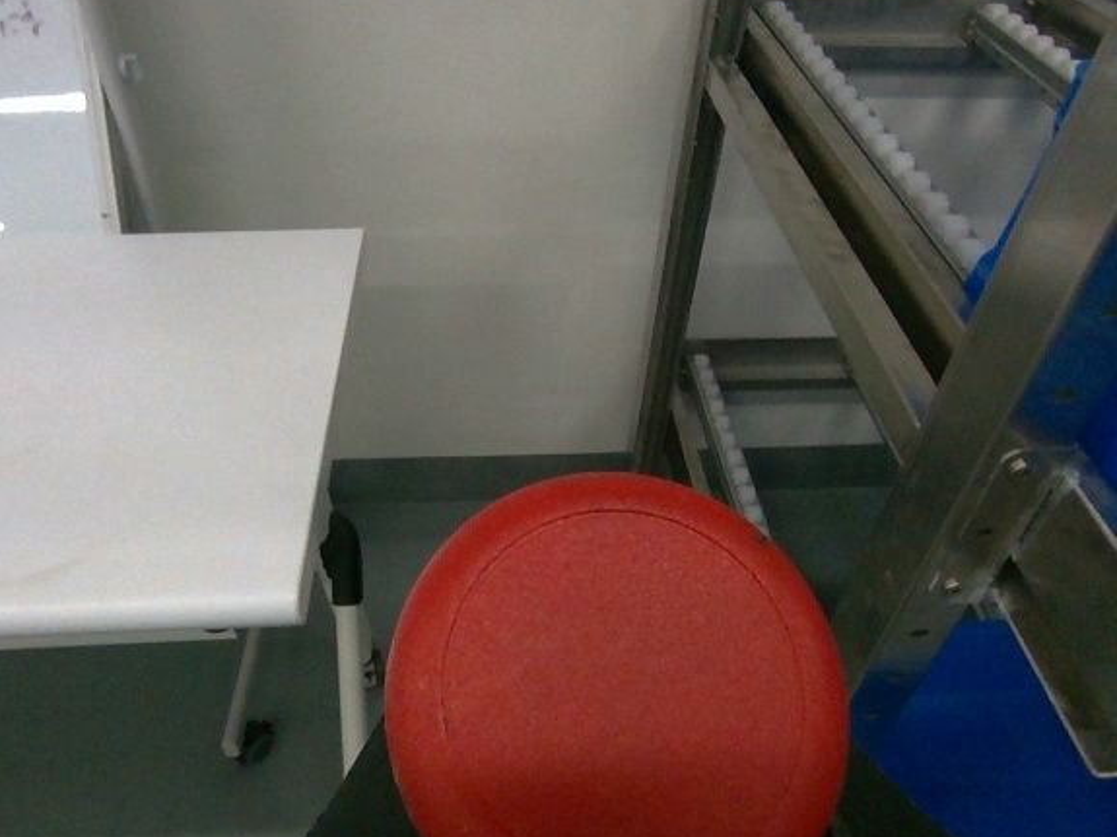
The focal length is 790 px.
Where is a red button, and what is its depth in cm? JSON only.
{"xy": [618, 727], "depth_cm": 6.1}
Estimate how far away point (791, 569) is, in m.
0.067
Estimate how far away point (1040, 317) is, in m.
0.386
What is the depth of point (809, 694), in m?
0.063
